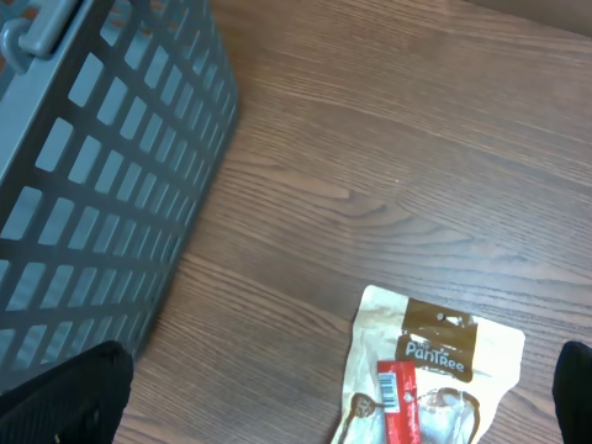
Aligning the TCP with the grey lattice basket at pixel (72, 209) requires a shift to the left.
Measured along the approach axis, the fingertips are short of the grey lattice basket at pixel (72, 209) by 12.7 centimeters.
